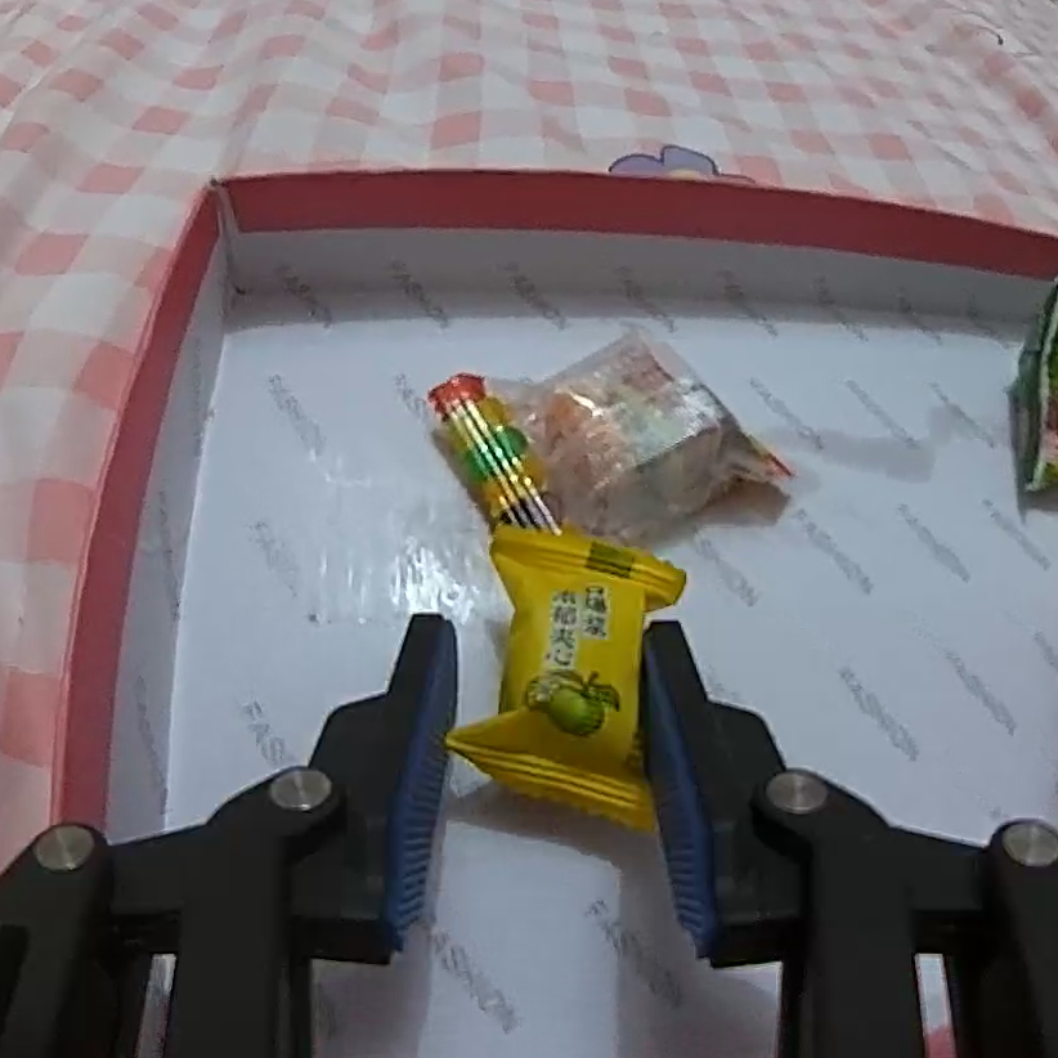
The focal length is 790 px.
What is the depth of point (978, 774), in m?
0.126
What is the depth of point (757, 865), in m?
0.066
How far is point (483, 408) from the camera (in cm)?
14.7
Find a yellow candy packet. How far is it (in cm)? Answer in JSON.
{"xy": [566, 729], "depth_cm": 10.0}
